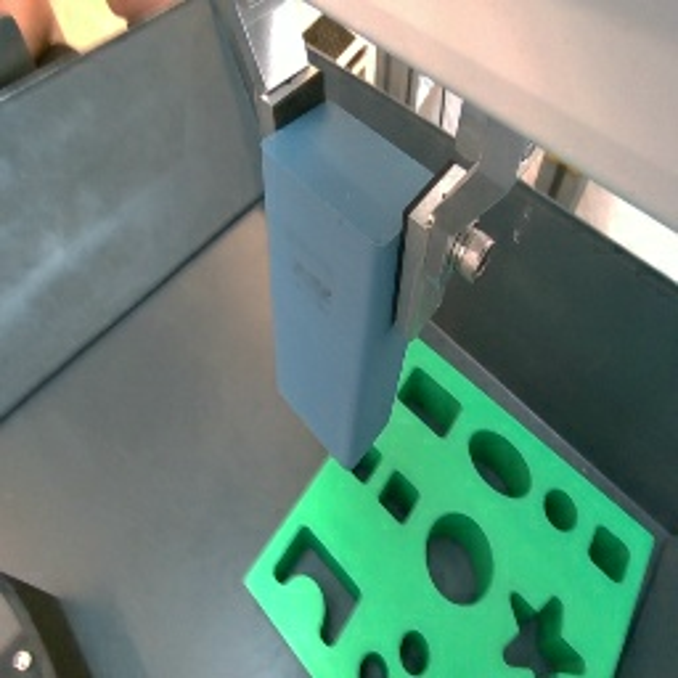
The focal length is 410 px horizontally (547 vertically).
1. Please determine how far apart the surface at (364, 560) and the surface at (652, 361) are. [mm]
270
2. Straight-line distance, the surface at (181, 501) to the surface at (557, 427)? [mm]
380
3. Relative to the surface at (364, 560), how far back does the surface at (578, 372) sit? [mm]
62
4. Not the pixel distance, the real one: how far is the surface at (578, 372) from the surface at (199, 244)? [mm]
452
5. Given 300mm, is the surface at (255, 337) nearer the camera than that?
nope
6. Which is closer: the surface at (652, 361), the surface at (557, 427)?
surface at (652, 361)
